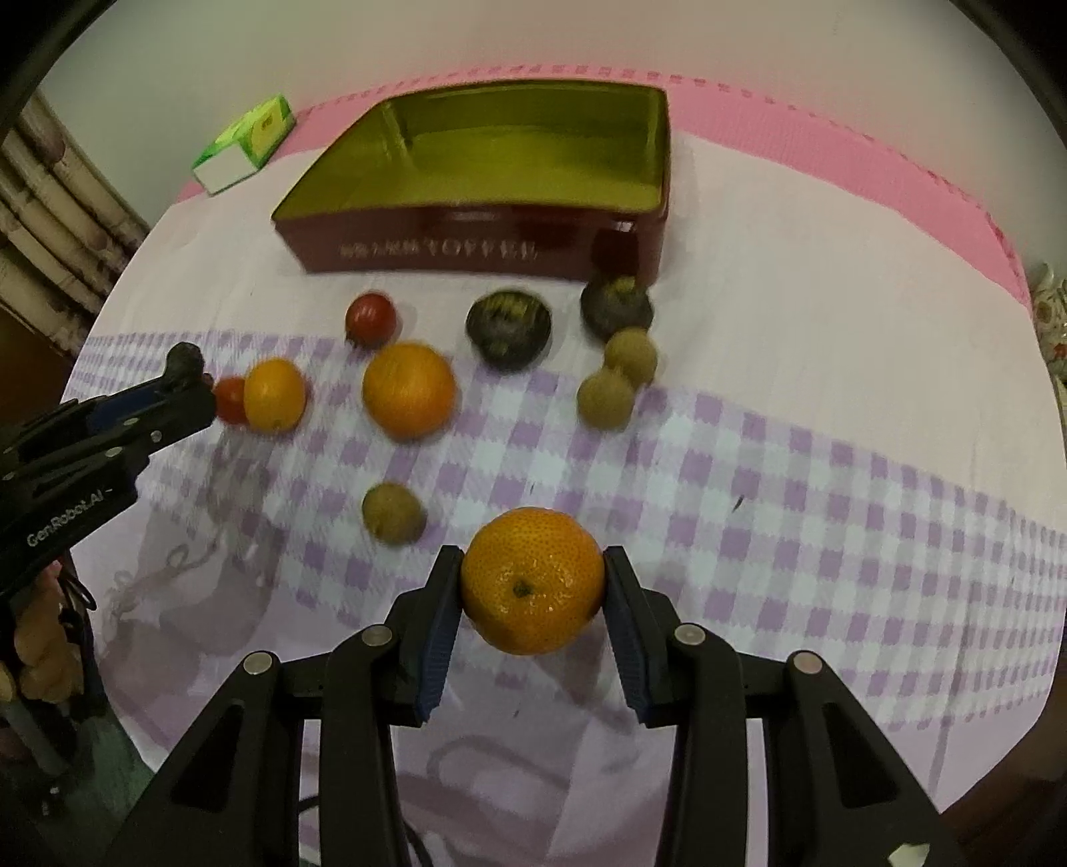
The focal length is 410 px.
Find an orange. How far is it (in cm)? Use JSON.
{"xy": [532, 581], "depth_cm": 9.6}
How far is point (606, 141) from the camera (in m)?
0.24
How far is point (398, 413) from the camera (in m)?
0.16
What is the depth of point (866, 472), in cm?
15.1
